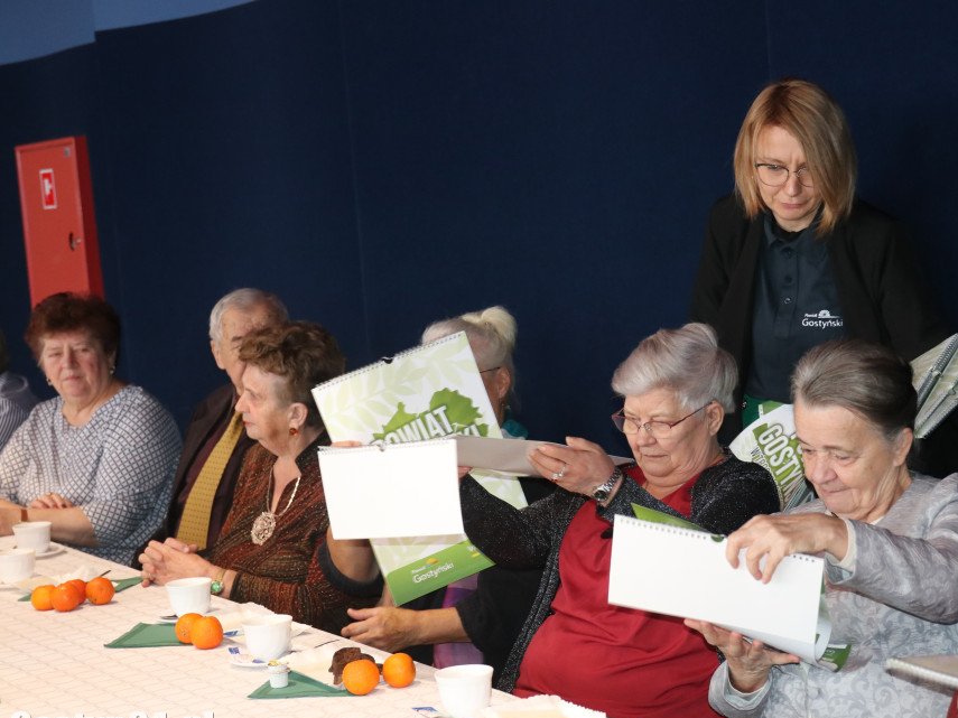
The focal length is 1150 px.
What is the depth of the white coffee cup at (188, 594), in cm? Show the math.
Edges: (165, 587), (211, 587)
Real span ≈ 9.8 cm
Apparent span = 211 − 165 = 46 px
Depth = focal length × real span ÷ apparent span = 1150 × 9.8 ÷ 46 = 245.0 cm
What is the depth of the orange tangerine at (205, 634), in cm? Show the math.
Edges: (207, 616), (207, 649)
Real span ≈ 6.5 cm
Apparent span = 649 − 616 = 33 px
Depth = focal length × real span ÷ apparent span = 1150 × 6.5 ÷ 33 = 226.5 cm
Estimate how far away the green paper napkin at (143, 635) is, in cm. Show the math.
Edges: (105, 646), (182, 643)
Real span ≈ 15.6 cm
Apparent span = √((182 − 105)² + (646 − 643)²) = 77 px
Depth = focal length × real span ÷ apparent span = 1150 × 15.6 ÷ 77 = 233.0 cm
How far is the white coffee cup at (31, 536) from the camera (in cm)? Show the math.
Edges: (13, 535), (50, 535)
Real span ≈ 10.3 cm
Apparent span = 50 − 13 = 37 px
Depth = focal length × real span ÷ apparent span = 1150 × 10.3 ÷ 37 = 320.1 cm
